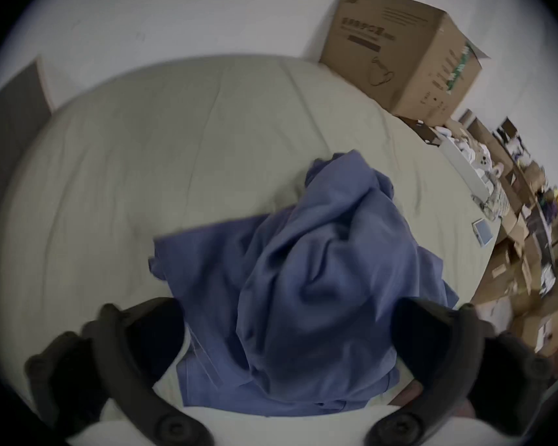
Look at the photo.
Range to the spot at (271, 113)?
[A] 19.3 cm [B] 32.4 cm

B

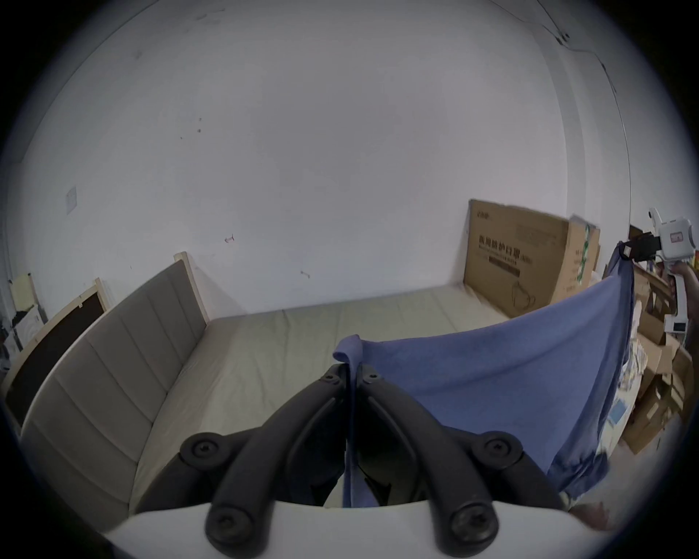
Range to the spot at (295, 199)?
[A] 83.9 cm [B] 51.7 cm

A

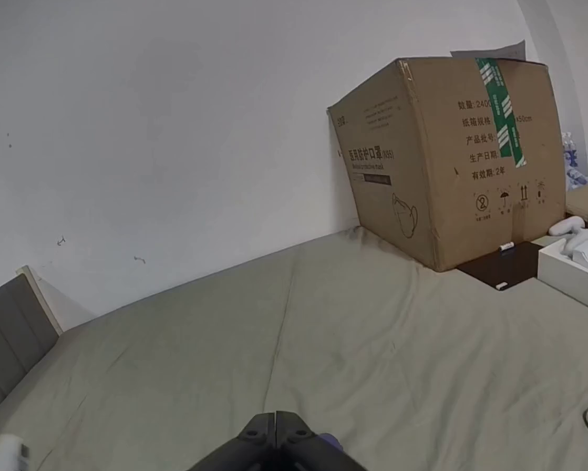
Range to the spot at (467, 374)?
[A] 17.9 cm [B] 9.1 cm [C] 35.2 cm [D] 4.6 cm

C

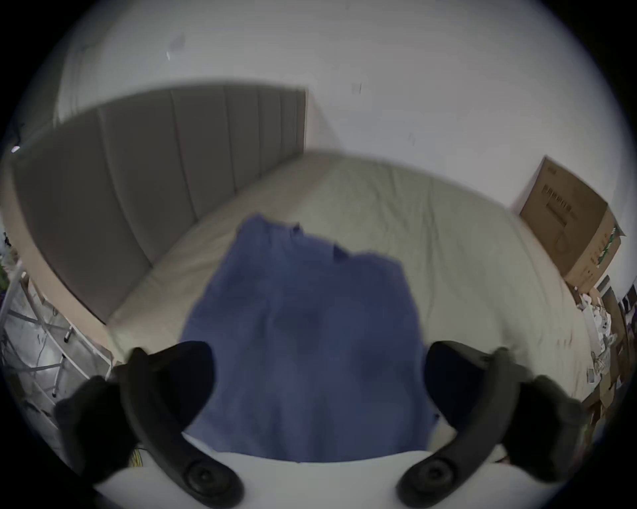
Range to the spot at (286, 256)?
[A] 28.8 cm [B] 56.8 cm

A

